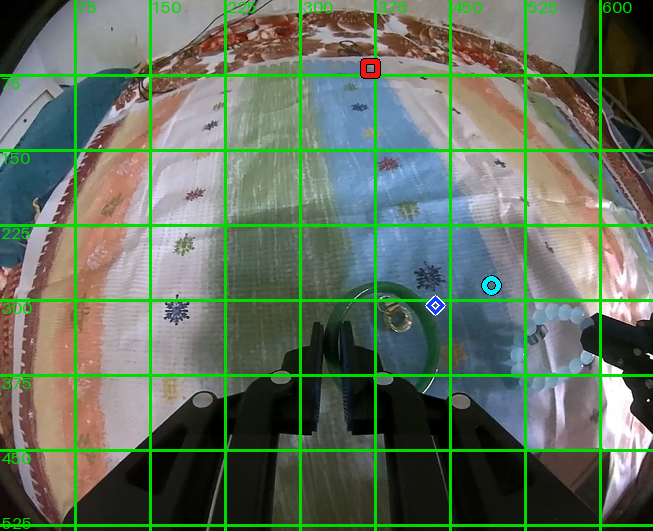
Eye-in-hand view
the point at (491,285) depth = 165mm
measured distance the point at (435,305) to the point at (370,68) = 419mm
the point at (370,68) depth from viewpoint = 336mm
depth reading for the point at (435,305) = 163mm
